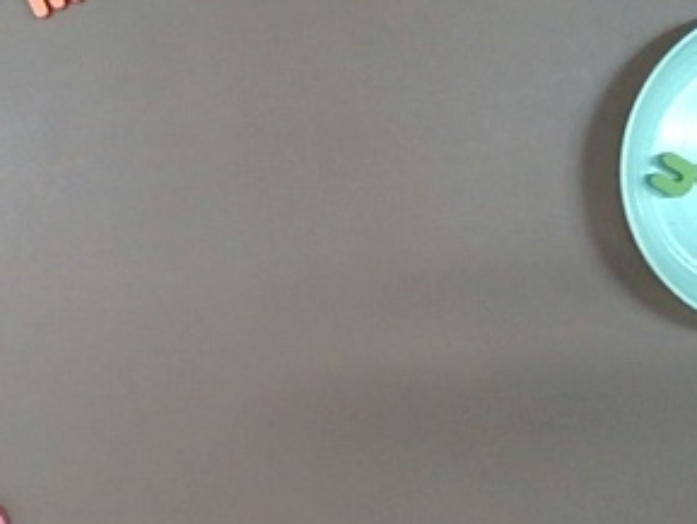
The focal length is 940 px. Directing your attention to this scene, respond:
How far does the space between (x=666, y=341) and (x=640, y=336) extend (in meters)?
0.017

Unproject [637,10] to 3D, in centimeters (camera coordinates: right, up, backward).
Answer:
(17.5, 15.4, -60.2)

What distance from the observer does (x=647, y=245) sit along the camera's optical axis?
0.587 meters

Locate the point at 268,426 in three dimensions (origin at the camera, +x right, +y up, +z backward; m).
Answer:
(-0.051, -0.102, -0.585)

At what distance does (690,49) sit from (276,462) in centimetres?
35.3

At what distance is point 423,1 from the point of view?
22.90 inches

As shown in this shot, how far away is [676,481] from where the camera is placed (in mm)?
625

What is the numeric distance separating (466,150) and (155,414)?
0.827ft

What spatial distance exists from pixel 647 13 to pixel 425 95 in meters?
0.145

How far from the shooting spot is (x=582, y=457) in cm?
61.5

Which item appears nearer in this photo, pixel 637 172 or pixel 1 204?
pixel 1 204

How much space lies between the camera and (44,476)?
0.566 metres

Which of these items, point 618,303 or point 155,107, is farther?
point 618,303

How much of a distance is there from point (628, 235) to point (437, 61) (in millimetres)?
160

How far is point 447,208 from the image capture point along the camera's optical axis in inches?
23.31

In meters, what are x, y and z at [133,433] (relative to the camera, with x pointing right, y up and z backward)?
(-0.134, -0.107, -0.573)

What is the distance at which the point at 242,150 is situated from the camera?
57.1 centimetres

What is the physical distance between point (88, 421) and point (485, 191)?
285 millimetres

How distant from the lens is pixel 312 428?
1.932 ft

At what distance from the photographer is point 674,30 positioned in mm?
606

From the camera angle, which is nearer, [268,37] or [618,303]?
[268,37]
